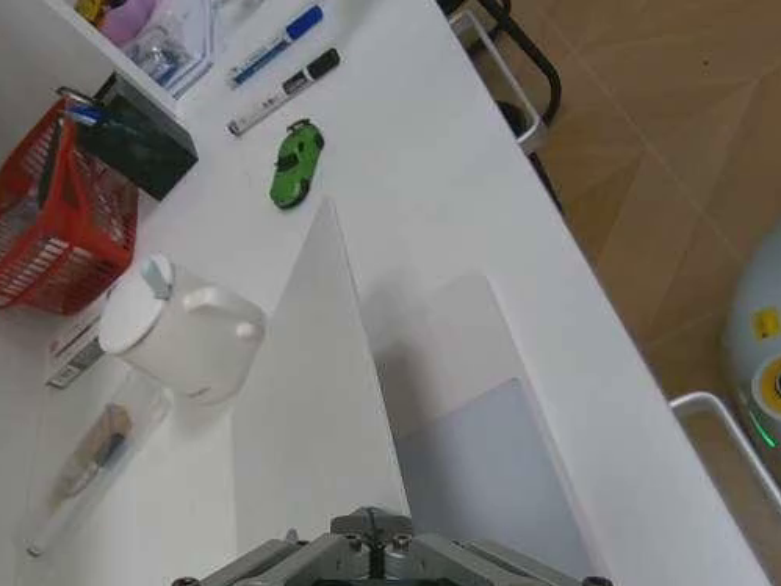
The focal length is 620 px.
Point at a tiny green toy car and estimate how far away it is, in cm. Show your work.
Position in the image: (299, 149)
Edges: (282, 206), (309, 121)
Size in pixels = √((309 − 282)² + (206 − 121)²) = 89 px
Real size ≈ 8.1 cm
Depth = focal length × real size ÷ size in pixels = 620 × 8.1 ÷ 89 = 56.4 cm
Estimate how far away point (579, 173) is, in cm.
132.6
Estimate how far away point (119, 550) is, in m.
0.504
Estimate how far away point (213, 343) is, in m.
0.451
